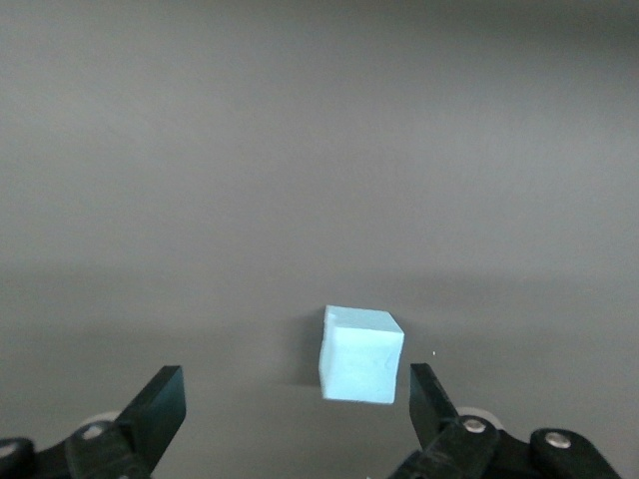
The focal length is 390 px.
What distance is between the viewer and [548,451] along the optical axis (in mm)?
94

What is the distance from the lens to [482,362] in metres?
0.39

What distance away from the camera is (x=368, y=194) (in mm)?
355

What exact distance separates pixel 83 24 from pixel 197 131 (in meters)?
0.12

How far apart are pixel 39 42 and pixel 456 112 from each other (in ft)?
1.18

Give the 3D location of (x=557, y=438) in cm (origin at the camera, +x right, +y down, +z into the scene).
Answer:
(6.0, 4.9, 9.7)

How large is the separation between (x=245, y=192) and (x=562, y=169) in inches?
11.76

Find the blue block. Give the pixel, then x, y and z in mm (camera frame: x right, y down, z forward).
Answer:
(360, 355), at (30, 88, 303)

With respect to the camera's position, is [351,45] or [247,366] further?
[247,366]

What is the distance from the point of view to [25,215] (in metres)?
0.34

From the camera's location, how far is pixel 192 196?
343mm

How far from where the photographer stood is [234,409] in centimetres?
37.2

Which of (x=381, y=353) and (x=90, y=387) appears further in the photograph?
(x=90, y=387)

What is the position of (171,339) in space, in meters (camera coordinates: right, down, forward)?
(-0.141, 0.089, 0.359)

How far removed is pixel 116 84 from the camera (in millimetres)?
326

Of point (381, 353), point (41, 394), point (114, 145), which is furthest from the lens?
point (41, 394)

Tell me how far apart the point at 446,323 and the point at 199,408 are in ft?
0.83

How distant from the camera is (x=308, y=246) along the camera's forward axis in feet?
1.17
